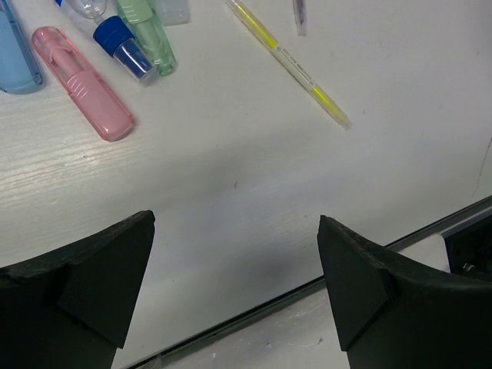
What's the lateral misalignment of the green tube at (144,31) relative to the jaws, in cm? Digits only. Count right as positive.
-6.8
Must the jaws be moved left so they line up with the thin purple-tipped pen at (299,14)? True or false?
false
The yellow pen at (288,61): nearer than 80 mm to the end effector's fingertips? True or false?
false
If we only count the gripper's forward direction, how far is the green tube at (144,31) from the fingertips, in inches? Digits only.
5.6
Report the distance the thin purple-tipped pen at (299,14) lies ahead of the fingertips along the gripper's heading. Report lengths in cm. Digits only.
20.2
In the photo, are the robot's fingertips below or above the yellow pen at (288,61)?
below
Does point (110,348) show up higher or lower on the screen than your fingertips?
lower
